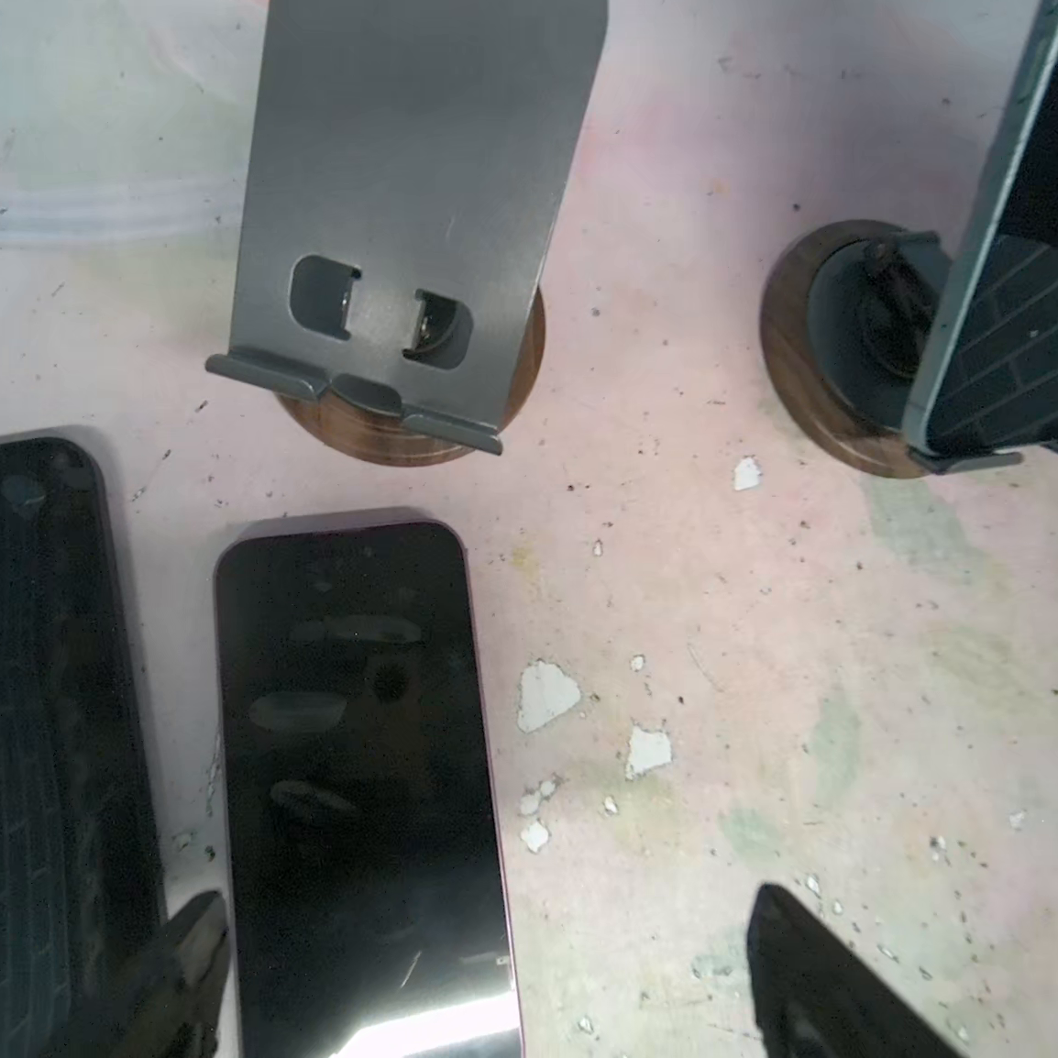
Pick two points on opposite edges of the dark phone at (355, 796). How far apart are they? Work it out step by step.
True size: about 7.1 cm
Opposite edges: (228, 805), (490, 787)
Size in the image = sqrt((490 - 228)^2 + (805 - 787)^2) = 263 px
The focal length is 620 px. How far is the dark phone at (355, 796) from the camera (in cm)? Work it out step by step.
Distance from the camera = focal length * true size / size in the image = 620 * 7.1 / 263 = 16.7 cm
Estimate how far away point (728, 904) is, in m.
0.185
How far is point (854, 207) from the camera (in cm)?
24.2
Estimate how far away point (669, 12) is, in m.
0.247
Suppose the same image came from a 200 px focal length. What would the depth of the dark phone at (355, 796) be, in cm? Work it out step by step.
Distance from the camera = focal length * true size / size in the image = 200 * 7.1 / 263 = 5.4 cm
